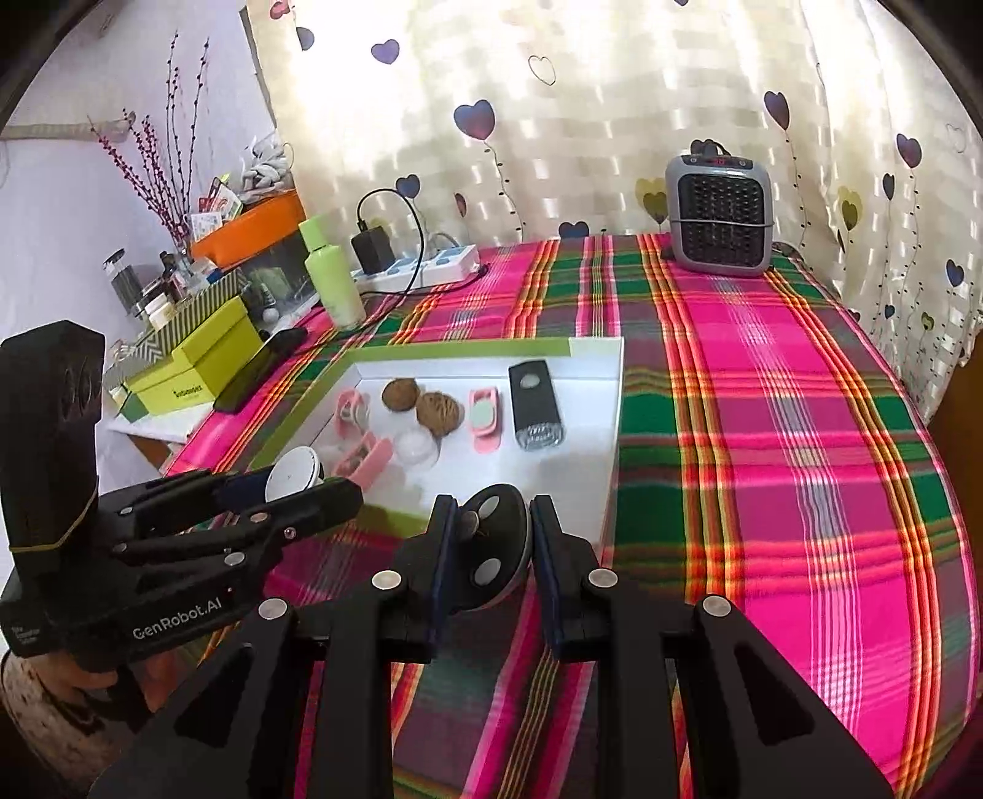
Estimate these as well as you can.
Operator: Width of the walnut seen at [438, 412] please. Report lengths in centimeters.
Robot: 3.2 cm
Operator: Measure how far the walnut seen at [438, 412] and the pink clip seen at [486, 431] are from each other. Report lengths in centimeters.
Robot: 3.9 cm
